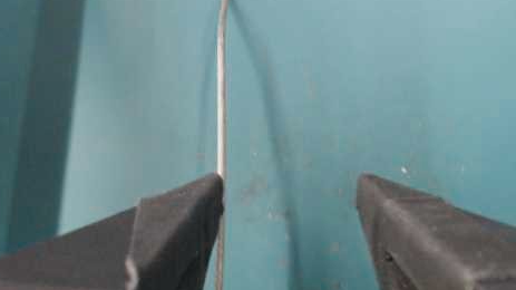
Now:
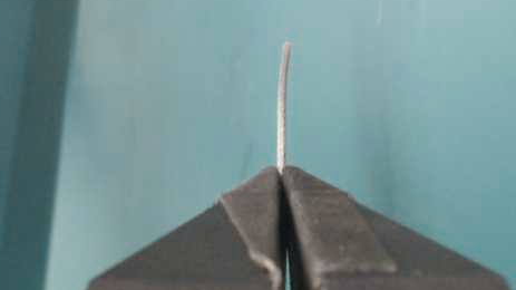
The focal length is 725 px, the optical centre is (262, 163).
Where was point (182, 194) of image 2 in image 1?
[203, 102]
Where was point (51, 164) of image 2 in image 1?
[70, 71]
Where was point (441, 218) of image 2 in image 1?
[468, 128]
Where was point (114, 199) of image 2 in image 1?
[134, 105]
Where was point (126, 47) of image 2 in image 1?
out of view
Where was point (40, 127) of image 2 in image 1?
[59, 34]
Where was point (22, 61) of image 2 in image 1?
out of view
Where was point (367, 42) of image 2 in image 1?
out of view
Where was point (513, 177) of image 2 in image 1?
out of view
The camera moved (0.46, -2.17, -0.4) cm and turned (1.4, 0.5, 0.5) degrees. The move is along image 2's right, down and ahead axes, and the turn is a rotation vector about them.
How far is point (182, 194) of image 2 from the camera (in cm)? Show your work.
Same point in image 1: (203, 102)
Lens distortion: small
Without the rotation = (203, 102) rotated by (-1.4, -0.5, -0.5) degrees = (196, 120)
Shift in y = 120 - 194 = -74 px
Pixels from centre = 120 - 163 = -43 px
Depth = (focal length * move down - pixels from centre * move ahead) / shift = (725 * (-2.17) - (-43) * (-0.4)) / (-74) = (-1573.25 - 17.2) / (-74) = -1590.45 / (-74) = 21.5 cm
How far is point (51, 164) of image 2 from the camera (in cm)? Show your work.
Same point in image 1: (70, 71)
Lens distortion: small
Without the rotation = (70, 71) rotated by (-1.4, -0.5, -0.5) degrees = (63, 90)
Shift in y = 90 - 164 = -74 px
Pixels from centre = 90 - 163 = -73 px
Depth = (focal length * move down - pixels from centre * move ahead) / shift = (725 * (-2.17) - (-73) * (-0.4)) / (-74) = (-1573.25 - 29.2) / (-74) = -1602.45 / (-74) = 21.7 cm
